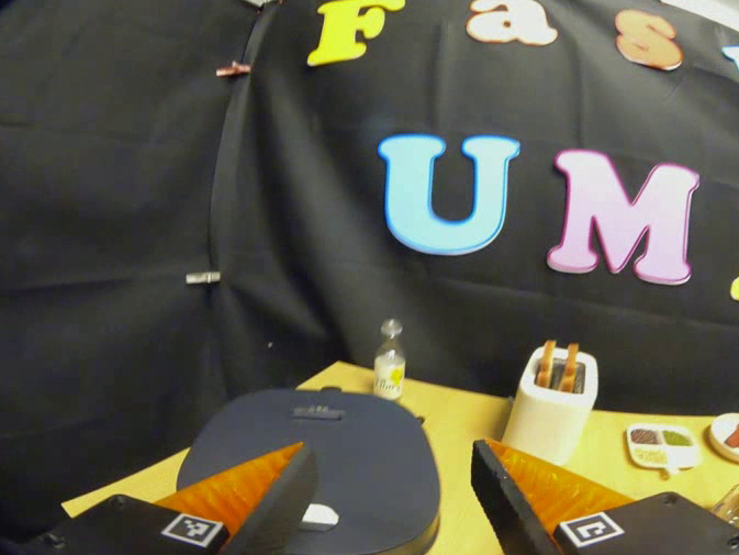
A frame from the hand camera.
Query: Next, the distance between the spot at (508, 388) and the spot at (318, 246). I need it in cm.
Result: 63.1
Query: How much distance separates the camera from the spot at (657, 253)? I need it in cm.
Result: 58.1
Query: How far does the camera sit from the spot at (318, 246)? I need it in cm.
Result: 91.2
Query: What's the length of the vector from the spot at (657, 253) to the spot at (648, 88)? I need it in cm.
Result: 46.0
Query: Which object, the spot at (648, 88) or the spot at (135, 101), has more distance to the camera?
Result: spot at (135, 101)
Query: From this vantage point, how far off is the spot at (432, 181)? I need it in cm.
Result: 79.5
